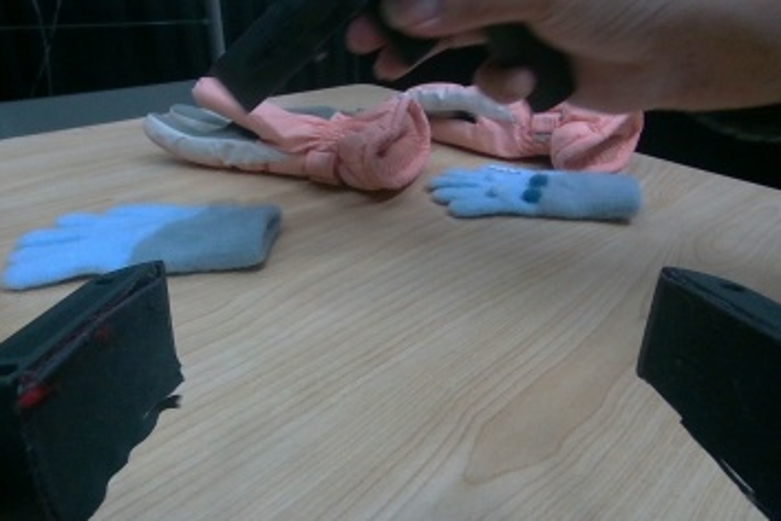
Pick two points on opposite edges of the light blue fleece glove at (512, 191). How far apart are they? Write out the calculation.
Actual span ≈ 12.9 cm
Endpoints: (431, 190), (638, 194)
Span in pixels = √((638 - 431)² + (194 - 190)²) = 207 px
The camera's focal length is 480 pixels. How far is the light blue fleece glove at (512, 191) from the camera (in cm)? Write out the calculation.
Distance from the camera = focal length × actual span / span in pixels = 480 × 12.9 / 207 = 29.9 cm
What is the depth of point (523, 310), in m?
0.22
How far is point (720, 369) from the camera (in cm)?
6.9
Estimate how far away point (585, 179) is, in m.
0.32
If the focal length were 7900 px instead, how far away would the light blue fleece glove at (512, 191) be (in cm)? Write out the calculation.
Distance from the camera = focal length × actual span / span in pixels = 7900 × 12.9 / 207 = 492.3 cm
